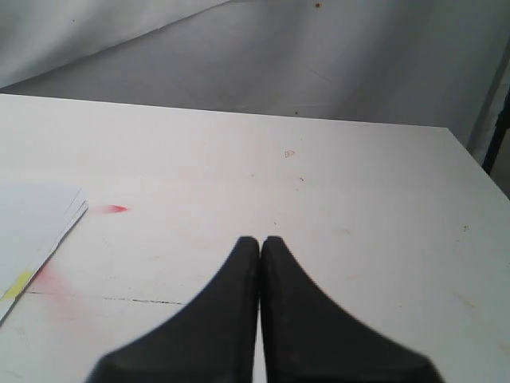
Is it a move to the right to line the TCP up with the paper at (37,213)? nope
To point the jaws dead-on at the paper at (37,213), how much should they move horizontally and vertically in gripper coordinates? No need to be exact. Move the gripper 22 cm to the left and 11 cm down.
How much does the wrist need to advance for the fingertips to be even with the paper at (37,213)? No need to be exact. About 28 cm, forward only.
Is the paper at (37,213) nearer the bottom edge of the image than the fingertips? Nope.
